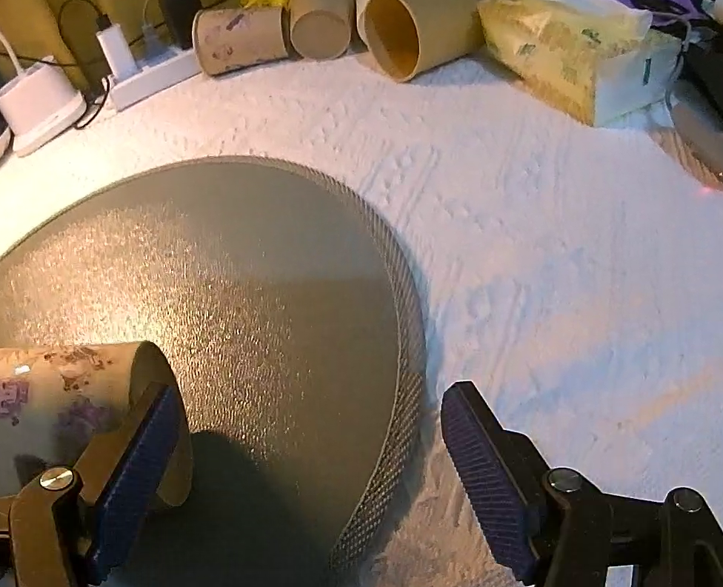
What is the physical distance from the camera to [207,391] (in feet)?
0.56

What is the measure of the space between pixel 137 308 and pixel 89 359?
0.10m

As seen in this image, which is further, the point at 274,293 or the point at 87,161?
the point at 87,161

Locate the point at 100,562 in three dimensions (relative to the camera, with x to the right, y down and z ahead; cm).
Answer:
(-4.5, 5.0, 6.2)

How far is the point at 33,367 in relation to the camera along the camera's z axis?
0.346 ft

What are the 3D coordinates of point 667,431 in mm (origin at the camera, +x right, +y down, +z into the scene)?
(108, 49, 130)

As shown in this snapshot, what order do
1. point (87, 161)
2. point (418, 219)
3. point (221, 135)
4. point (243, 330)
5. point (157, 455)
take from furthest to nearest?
point (87, 161) → point (221, 135) → point (418, 219) → point (243, 330) → point (157, 455)

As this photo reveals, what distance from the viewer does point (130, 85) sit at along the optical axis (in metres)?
0.40

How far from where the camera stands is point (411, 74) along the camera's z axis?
303mm

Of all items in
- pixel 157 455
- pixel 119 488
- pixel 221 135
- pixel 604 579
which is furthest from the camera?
pixel 221 135

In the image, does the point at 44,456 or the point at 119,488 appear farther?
the point at 44,456

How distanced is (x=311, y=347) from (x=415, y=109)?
189 millimetres

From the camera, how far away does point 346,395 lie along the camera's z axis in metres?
0.16

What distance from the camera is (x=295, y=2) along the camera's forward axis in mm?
367

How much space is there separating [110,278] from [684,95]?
37.6cm

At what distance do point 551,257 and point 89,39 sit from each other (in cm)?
53.4

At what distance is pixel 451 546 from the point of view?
0.12 metres

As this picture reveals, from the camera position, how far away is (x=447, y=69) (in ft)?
1.05

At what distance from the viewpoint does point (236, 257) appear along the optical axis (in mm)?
217

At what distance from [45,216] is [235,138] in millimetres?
165

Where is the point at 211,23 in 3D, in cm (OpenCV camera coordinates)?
(-13.5, -25.3, 35.8)

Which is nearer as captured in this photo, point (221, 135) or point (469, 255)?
point (469, 255)

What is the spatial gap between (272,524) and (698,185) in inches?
10.05
